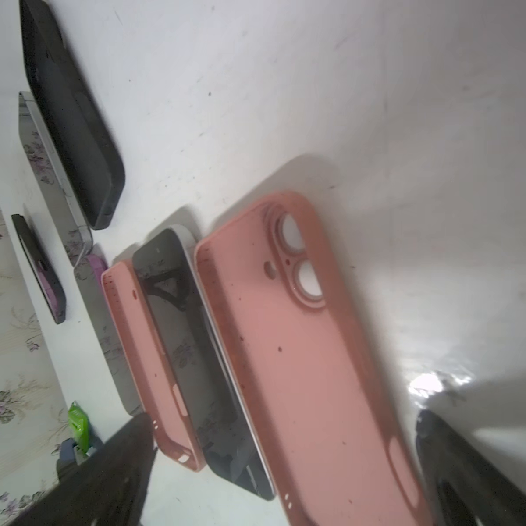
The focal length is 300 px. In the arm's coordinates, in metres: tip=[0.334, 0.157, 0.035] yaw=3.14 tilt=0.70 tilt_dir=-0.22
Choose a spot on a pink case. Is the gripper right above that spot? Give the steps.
Pink case: at (310, 365)
Going straight down, the gripper lands at: (329, 379)
Offset right in the image ≈ -0.009 m
Offset up in the image ≈ 0.001 m
Image right, in the arm's axes = (cos(yaw), sin(yaw)) = (cos(3.14), sin(3.14)) = (-1.000, 0.002)
Image up, in the arm's axes = (-sin(yaw), cos(yaw)) = (-0.002, -1.000)
Move = offset right × image right + offset up × image up = -0.009 × (-1.000, 0.002) + 0.001 × (-0.002, -1.000) = (0.009, -0.001) m
Goal = tip + move = (0.334, 0.157) + (0.009, -0.001) = (0.343, 0.156) m
Distance to move = √(0.009² + (-0.001)²) = 0.009 m
Lined up (within 0.02 m)? 0.009 < 0.02, so yes
